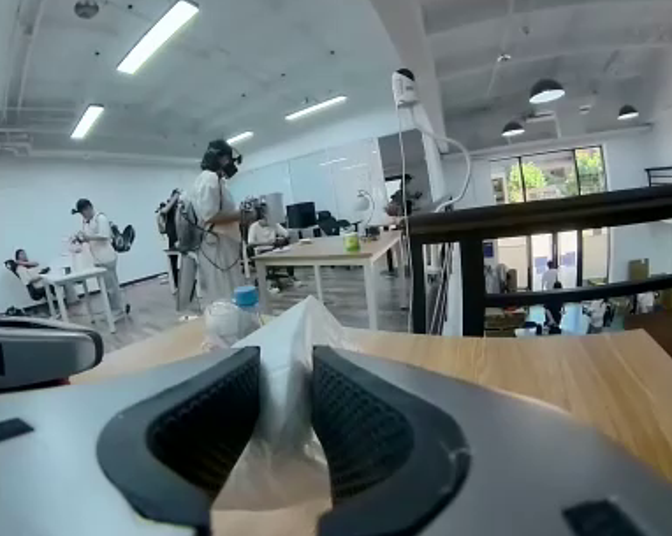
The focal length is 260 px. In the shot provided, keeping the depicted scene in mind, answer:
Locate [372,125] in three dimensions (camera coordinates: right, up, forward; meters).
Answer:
(0.805, 2.827, 4.894)

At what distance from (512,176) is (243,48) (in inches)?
253.16

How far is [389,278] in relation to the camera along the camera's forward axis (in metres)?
3.606

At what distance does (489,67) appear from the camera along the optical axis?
3931 millimetres

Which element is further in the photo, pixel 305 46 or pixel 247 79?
pixel 247 79

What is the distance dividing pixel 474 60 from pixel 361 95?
2318 millimetres

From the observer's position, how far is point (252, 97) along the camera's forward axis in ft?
15.074

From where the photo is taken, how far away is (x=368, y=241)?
6.842 feet

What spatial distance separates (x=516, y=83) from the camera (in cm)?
452.9

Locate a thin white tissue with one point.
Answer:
(291, 387)

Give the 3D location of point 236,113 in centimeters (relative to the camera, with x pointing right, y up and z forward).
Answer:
(-220.3, 352.6, 509.8)

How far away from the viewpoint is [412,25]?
4.293 ft

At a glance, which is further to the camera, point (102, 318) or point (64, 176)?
point (64, 176)

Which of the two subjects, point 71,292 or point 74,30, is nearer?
point 74,30

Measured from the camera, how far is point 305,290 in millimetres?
3429

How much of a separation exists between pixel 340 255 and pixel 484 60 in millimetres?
5038

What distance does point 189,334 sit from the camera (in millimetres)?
721

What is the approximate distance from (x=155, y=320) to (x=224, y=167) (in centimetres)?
222.4
